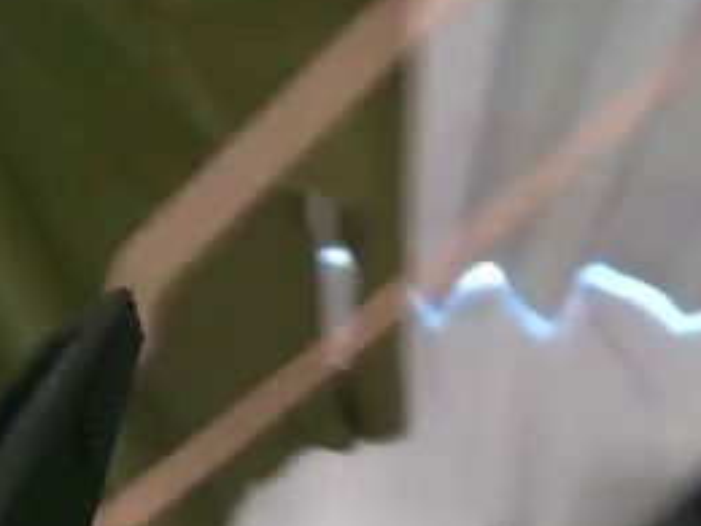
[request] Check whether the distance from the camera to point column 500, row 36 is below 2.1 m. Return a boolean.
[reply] true
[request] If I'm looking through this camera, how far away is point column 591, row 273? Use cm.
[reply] 131.6 cm
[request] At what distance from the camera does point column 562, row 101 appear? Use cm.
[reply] 99.8 cm
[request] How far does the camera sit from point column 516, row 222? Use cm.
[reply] 118.8 cm
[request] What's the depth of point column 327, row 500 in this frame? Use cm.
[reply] 113.5 cm
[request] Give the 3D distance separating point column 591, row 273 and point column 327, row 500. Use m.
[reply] 0.529 m
